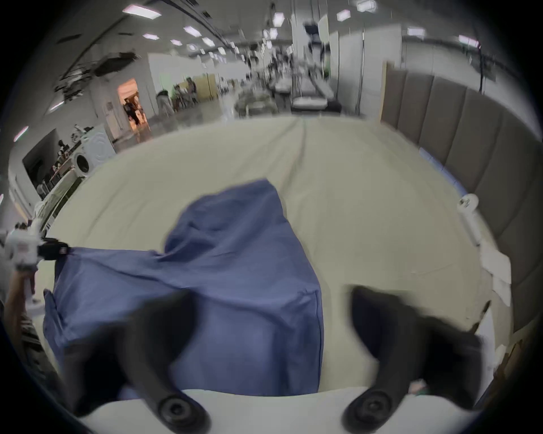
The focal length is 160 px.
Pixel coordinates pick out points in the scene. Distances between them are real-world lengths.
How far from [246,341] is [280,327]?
4.3 cm

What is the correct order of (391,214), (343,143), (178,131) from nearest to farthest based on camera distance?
(391,214) < (343,143) < (178,131)

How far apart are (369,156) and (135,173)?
702 mm

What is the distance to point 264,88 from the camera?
3.61 m

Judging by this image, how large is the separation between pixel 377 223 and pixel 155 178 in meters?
0.50

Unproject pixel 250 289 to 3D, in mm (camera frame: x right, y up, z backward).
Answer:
(-25, -87, -182)

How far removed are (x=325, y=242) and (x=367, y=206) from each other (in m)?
0.11

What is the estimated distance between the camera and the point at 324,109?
1.76m

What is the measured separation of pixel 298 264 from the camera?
0.563ft

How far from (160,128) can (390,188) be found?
504.1 cm

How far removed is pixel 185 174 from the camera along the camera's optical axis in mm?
338

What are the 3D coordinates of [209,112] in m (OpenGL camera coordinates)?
(-1.639, 2.746, -3.460)

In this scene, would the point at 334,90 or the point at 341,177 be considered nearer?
the point at 341,177

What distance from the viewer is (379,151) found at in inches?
14.73

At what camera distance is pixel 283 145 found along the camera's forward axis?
15.85 inches

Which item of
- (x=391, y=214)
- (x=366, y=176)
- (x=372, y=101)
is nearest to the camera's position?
(x=391, y=214)

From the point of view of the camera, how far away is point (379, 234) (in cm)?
19.7

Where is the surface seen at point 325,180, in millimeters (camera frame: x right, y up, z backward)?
(100, 67, -283)

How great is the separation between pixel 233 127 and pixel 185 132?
269 millimetres

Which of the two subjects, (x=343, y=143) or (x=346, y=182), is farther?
(x=343, y=143)

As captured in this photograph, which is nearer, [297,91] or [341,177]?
[341,177]

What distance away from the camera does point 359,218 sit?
8.61 inches

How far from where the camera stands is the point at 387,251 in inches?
7.00
